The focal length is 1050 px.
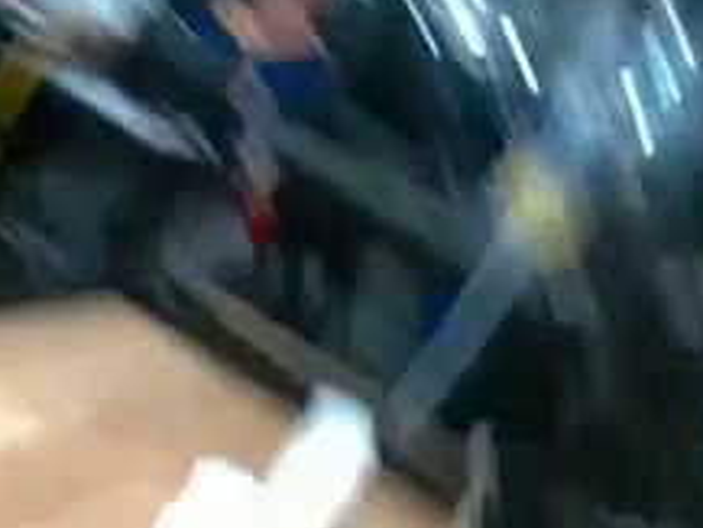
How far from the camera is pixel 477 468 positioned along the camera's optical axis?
802 millimetres

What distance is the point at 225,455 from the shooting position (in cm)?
62.0

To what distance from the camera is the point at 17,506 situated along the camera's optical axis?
0.433 metres

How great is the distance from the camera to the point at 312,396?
2.588ft

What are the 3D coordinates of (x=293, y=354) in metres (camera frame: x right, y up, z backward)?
(-0.048, -0.073, -0.853)

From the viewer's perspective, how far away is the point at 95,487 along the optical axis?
19.30 inches

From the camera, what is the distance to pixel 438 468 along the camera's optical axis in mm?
786

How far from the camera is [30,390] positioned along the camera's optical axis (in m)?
0.549

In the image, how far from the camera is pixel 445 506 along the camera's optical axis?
0.755m

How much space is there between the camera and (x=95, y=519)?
1.521 ft
